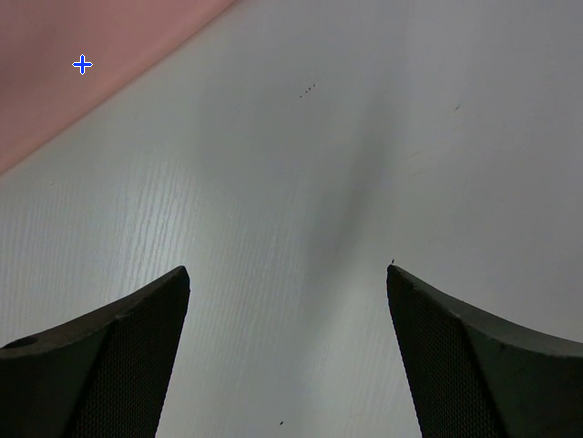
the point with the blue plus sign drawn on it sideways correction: 14.6 cm to the left
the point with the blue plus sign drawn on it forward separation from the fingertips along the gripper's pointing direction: 16.9 cm
